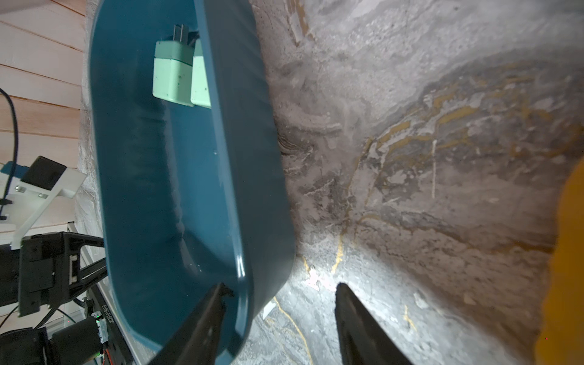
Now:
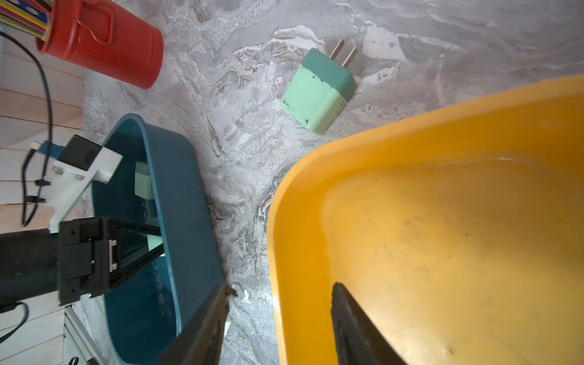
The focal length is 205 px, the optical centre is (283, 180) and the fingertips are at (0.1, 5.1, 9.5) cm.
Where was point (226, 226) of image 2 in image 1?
[293, 166]
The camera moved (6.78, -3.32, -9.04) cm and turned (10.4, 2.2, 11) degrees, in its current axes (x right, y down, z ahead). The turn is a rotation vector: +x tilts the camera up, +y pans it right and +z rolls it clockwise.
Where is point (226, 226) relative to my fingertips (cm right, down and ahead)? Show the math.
Same point in image 1: (293, 166)
Lens distortion: small
With the camera's turn undone = (293, 166) rotated by (-10.4, -2.2, -11) degrees = (286, 202)
Shift in x = 286 - 226 = 60 px
Pixels from centre = 286 - 283 = 3 px
Depth = (focal length * move right - pixels from centre * move ahead) / shift = (205 * 6.78 - 3 * (-9.04)) / 60 = (1389.9 - (-27.12)) / 60 = 1417.02 / 60 = 23.6 cm
Right of the camera ≈ -6.6 cm
Down from the camera ≈ 5.0 cm
Offset = (right, down, depth) - fingertips = (-6.6, 5.0, 23.6) - (0.1, 5.1, 9.5) = (-6.7, -0.1, 14.1) cm
Is that point where the fingertips would close? no
